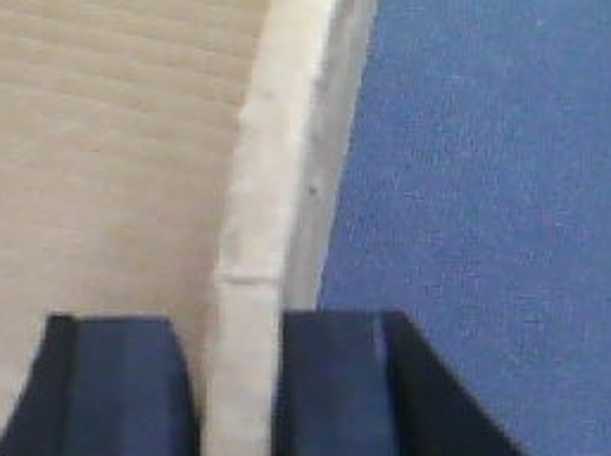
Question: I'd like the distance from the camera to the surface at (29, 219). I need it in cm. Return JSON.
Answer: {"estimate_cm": 30.8}

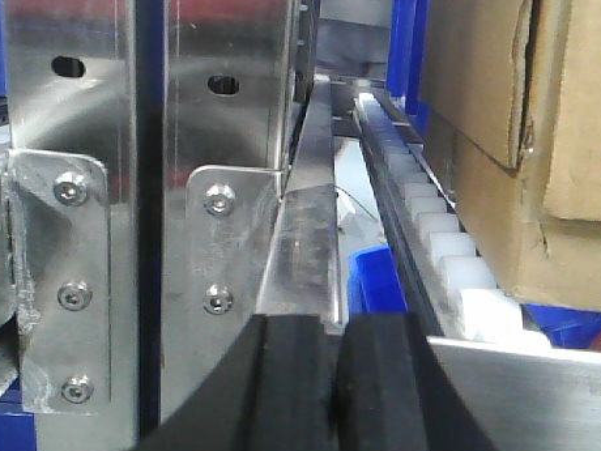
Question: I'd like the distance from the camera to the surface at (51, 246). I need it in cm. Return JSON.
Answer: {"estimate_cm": 28.1}

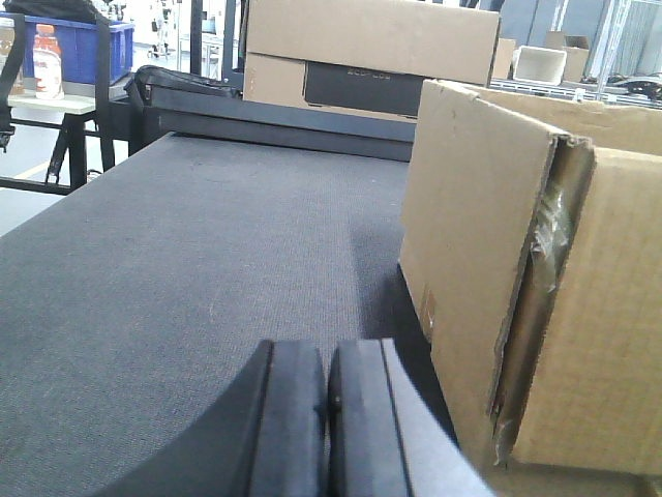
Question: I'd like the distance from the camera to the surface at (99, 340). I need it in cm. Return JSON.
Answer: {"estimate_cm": 36.9}

